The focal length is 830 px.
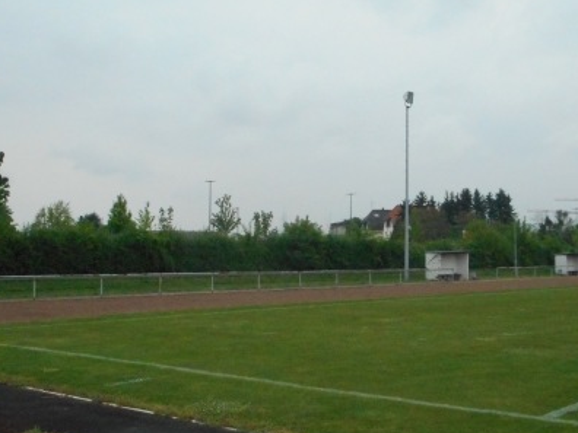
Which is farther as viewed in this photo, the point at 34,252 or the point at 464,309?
the point at 34,252

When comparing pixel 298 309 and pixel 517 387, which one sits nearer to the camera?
pixel 517 387

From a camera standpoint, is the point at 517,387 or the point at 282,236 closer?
the point at 517,387

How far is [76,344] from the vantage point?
50.9 feet

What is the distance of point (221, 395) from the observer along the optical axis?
32.2 ft

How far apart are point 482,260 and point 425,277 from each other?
15.3 meters

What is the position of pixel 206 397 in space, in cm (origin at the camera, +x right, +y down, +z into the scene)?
(-97, 213, 973)

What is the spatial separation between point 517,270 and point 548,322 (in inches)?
1465

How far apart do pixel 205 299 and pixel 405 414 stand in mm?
22070

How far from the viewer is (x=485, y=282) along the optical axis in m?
47.2

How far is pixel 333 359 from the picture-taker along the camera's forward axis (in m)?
13.2

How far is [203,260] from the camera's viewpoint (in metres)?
44.1

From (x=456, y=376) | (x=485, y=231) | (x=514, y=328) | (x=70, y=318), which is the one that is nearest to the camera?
(x=456, y=376)

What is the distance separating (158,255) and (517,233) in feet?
125

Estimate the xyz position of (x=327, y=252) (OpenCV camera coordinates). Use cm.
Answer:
(237, 224, 5055)

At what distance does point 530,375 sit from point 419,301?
1852cm

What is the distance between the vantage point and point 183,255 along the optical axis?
43.1m

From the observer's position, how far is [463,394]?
387 inches

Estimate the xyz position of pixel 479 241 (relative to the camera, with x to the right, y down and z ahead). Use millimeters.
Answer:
(14861, 1943, 64240)

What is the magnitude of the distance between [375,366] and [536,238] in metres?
66.1

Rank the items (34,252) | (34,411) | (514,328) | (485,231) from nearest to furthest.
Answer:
(34,411) < (514,328) < (34,252) < (485,231)

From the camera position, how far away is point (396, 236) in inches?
3098

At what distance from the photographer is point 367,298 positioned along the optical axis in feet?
104
